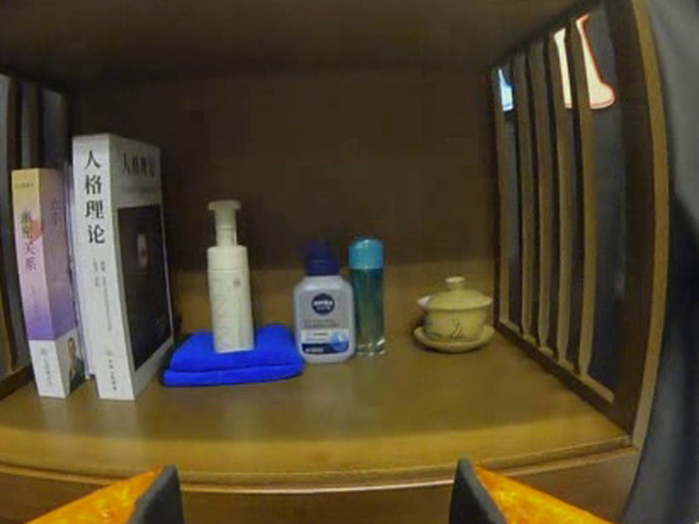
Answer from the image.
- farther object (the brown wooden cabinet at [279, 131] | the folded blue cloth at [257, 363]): the brown wooden cabinet
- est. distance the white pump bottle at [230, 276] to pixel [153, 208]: 125 millimeters
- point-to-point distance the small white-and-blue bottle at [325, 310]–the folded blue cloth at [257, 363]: 96 millimeters
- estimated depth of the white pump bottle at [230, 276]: 585 millimeters
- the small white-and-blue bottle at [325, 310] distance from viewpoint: 570 millimeters
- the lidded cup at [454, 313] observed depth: 579 millimeters
